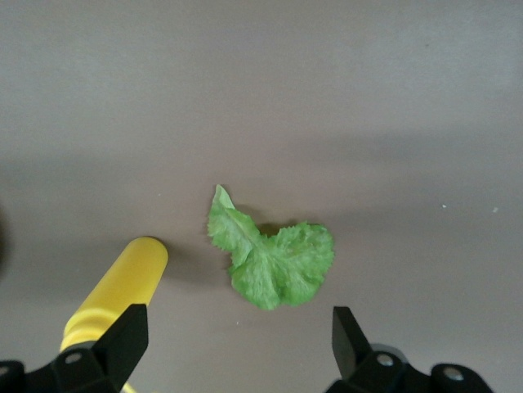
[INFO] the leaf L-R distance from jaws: 3 centimetres right
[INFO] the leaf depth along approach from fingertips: 19 centimetres
